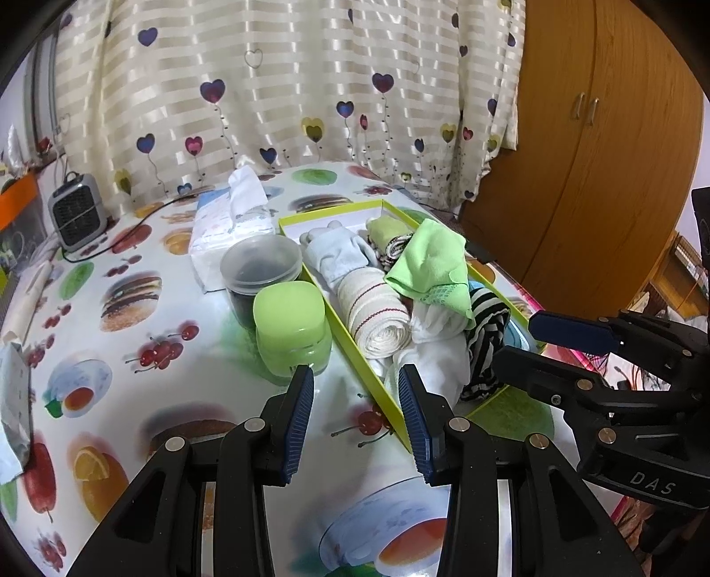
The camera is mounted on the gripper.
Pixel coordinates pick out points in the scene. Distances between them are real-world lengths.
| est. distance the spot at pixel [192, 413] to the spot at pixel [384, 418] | 0.147 m. |
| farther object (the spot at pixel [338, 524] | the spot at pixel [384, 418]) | The spot at pixel [384, 418]. |
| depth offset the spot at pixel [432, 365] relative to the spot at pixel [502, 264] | -0.824 m. |
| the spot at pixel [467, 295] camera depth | 0.155 m. |
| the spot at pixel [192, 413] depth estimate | 0.170 m. |
